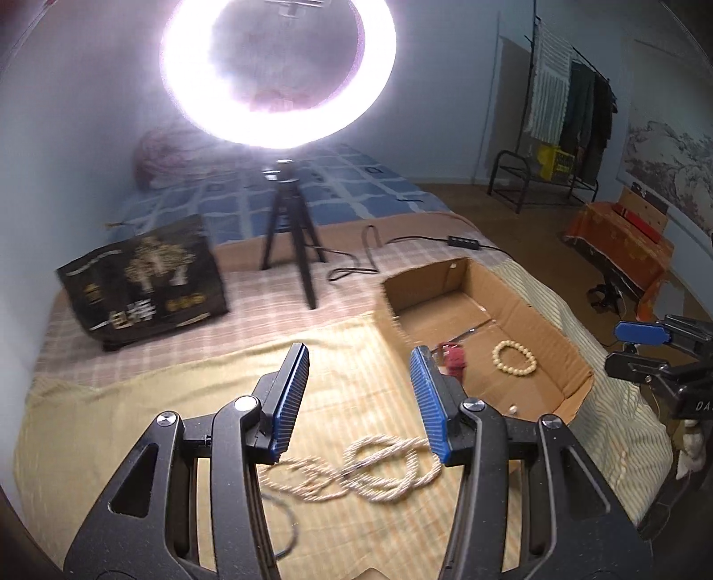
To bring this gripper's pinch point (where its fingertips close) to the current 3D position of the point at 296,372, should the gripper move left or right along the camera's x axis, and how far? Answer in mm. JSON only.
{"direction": "left", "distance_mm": 22}

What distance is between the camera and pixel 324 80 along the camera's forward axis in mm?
253

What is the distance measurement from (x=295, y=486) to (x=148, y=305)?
282 mm

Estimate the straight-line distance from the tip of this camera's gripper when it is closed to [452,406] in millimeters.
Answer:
62

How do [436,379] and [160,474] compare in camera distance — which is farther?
[436,379]

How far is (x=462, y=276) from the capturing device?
400mm

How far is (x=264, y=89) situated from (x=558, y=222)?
2.13 meters

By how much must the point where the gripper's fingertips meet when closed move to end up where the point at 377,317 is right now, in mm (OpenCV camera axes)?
(26, 10, 214)

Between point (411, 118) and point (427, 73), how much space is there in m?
0.35

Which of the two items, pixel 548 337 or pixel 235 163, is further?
pixel 235 163

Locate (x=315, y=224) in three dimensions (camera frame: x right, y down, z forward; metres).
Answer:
(-0.092, -0.130, 0.606)

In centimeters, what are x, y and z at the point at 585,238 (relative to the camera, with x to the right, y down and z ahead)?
(137.6, -26.3, 121.1)

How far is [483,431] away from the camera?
0.06 metres

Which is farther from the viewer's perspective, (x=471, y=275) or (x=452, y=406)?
(x=471, y=275)

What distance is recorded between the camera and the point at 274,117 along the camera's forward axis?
0.857ft

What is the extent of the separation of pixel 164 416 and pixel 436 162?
6.874 ft

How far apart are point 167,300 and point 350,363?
0.25 metres

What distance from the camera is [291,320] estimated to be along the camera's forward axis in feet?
1.18

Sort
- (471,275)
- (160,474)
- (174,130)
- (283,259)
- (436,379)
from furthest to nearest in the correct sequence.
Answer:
(174,130) > (283,259) > (471,275) > (436,379) > (160,474)

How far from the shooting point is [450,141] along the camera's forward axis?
1.75 metres

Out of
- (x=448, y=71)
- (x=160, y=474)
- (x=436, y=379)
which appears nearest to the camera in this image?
(x=160, y=474)

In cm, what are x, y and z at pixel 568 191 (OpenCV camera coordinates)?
(237.1, -100.7, 227.5)

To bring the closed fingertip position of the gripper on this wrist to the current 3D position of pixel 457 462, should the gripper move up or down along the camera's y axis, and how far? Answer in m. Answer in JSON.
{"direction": "down", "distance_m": 0.017}

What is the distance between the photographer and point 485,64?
138.1cm

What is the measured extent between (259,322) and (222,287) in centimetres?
6.9

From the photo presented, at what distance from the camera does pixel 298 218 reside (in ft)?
1.15

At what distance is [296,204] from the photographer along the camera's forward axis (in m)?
0.34
